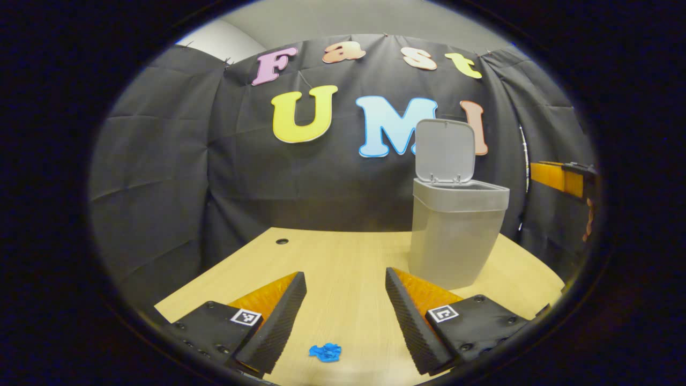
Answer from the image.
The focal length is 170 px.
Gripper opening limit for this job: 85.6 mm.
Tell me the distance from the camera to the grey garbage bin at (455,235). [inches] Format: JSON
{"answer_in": 12.6}

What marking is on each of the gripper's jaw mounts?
Each one carries a small square black-and-white marker tag.

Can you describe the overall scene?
A gripper with two dark jaws reaches over a light table, with a small crumpled blue item lying near the jaws. A grey bin with its lid raised stands on the right. Behind the table hangs a dark curtain with large colourful letters on it.

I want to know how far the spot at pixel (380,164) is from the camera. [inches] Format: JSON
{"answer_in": 30.8}

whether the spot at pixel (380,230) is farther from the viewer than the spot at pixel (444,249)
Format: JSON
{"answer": true}

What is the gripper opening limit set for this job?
85.6 mm

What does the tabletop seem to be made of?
Light-coloured wood

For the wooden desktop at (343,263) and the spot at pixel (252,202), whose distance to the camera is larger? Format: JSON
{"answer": "spot at pixel (252,202)"}

